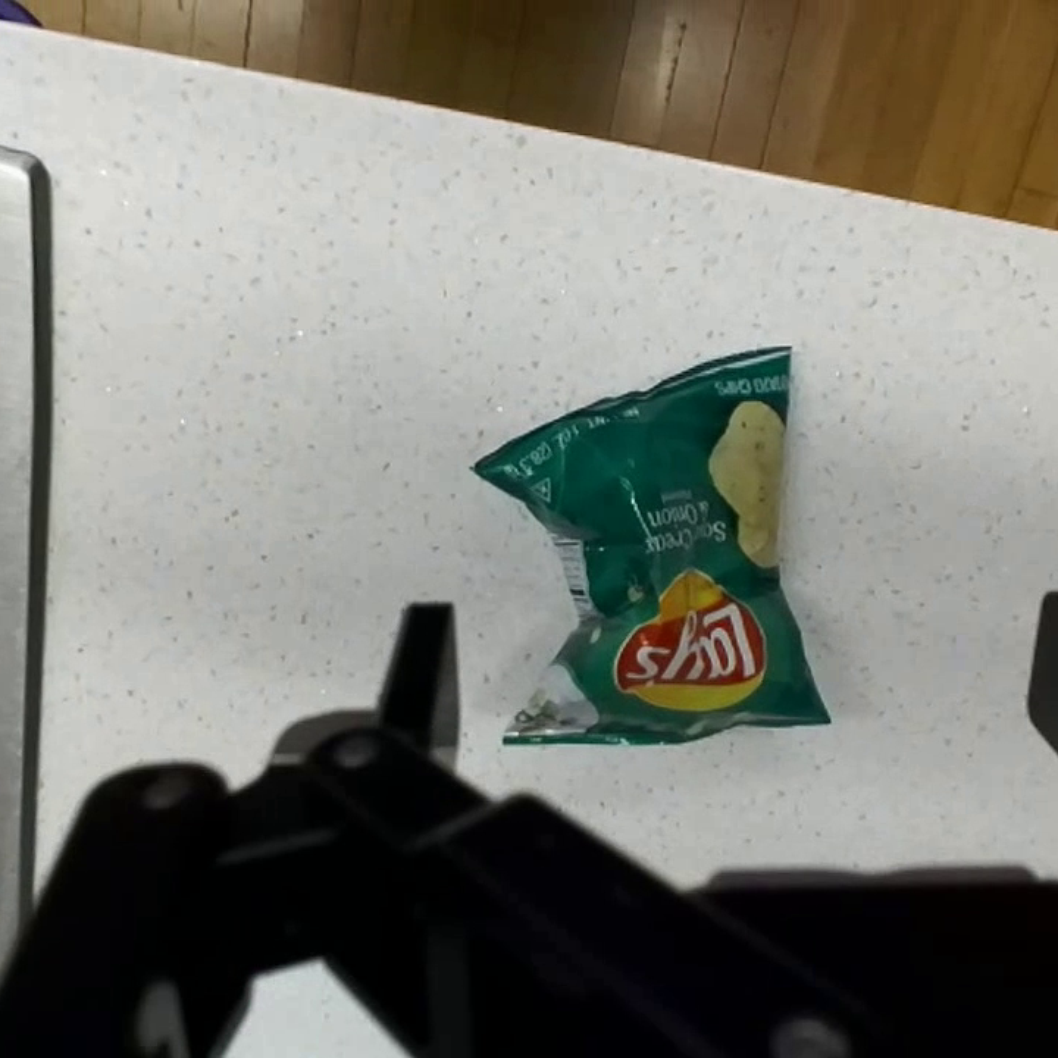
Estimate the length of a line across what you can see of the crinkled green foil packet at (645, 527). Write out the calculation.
Physical span ≈ 13.3 cm
Opposite edges: (629, 392), (671, 744)
Span in the image = sqrt((671 - 629)^2 + (744 - 392)^2) = 354 px
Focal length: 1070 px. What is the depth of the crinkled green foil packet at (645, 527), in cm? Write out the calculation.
Distance from the camera = focal length * physical span / span in the image = 1070 * 13.3 / 354 = 40.2 cm
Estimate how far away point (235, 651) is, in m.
0.452
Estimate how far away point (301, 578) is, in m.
0.442
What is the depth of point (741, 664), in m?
0.391
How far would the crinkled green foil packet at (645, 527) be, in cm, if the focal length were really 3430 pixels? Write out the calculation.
Distance from the camera = focal length * physical span / span in the image = 3430 * 13.3 / 354 = 128.9 cm
